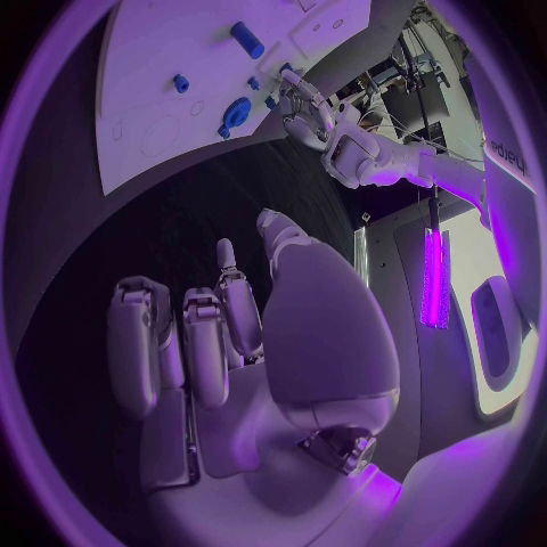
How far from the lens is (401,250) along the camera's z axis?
1.707m

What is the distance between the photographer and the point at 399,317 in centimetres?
130.7

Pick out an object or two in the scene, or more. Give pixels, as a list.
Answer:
- black worktop (172, 204)

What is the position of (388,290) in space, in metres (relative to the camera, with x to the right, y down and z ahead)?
(1.479, 0.166, 1.585)

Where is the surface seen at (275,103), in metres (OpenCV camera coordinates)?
(0.014, -0.311, 0.270)

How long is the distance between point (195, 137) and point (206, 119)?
0.120 ft

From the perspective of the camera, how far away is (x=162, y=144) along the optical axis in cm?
16.9

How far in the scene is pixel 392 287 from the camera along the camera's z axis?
5.094 feet

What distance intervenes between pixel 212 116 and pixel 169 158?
0.097 metres

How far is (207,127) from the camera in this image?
0.733 feet

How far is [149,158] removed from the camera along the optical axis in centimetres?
17.0

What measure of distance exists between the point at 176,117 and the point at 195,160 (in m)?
0.163

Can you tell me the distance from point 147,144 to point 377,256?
2.561 meters

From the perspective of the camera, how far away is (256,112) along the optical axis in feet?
0.966

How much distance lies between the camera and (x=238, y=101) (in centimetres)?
21.3
